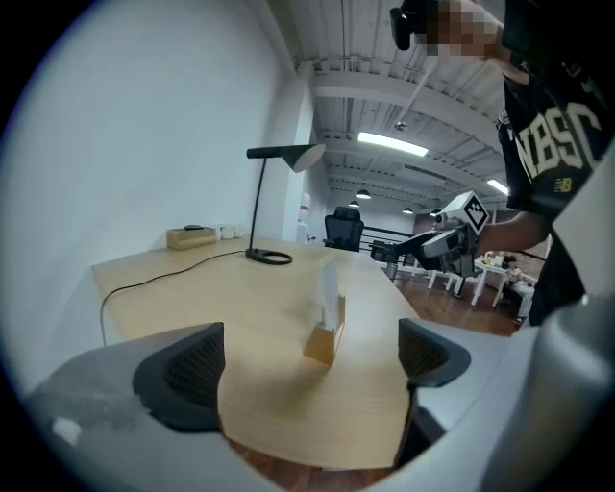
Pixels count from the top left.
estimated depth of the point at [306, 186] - 276.1 centimeters
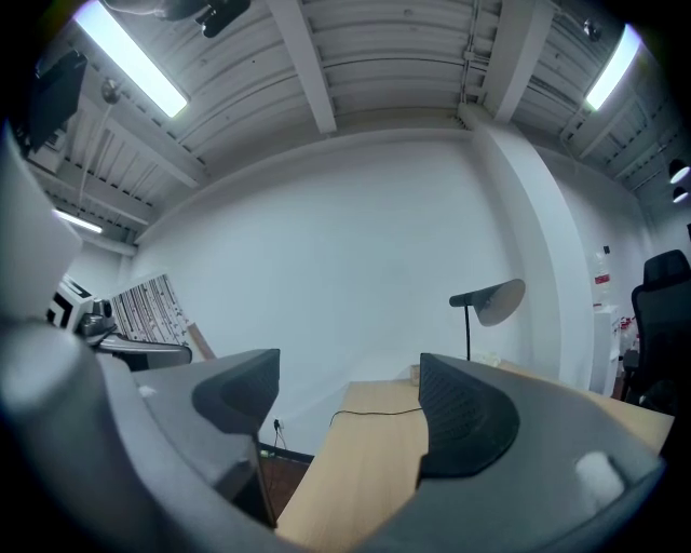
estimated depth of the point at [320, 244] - 108.3 centimeters
